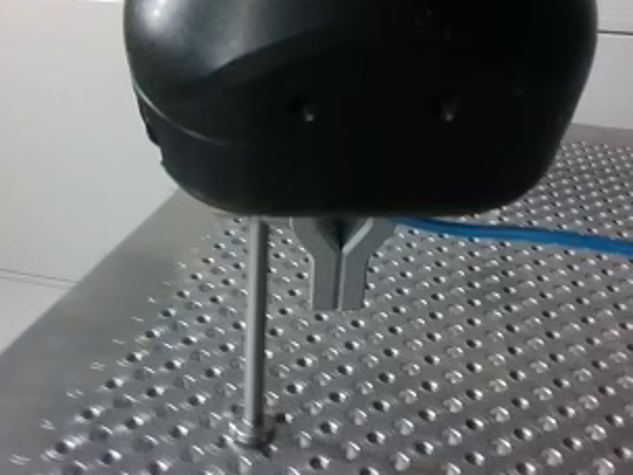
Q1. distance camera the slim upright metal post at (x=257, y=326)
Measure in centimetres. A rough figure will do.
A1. 24 cm or so.

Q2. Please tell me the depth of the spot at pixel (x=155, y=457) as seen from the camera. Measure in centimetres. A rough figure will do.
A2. Around 25 cm.

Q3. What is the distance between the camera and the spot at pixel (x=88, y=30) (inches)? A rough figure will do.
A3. Its depth is about 49 in.

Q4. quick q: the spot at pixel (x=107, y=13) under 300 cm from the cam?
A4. Yep

